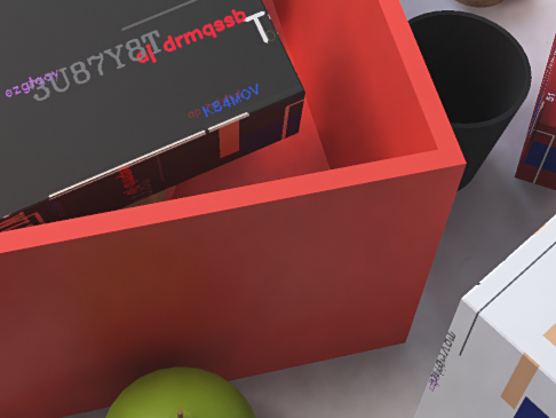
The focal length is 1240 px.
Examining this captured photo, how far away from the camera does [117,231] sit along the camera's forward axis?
486 millimetres

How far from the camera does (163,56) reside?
0.52 metres

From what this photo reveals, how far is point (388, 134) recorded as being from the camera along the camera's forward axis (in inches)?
22.91

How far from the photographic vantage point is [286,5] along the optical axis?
73.8 centimetres

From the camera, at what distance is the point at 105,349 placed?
0.57m

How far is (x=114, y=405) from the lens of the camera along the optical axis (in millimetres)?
571

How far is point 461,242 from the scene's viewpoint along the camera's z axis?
0.69 meters
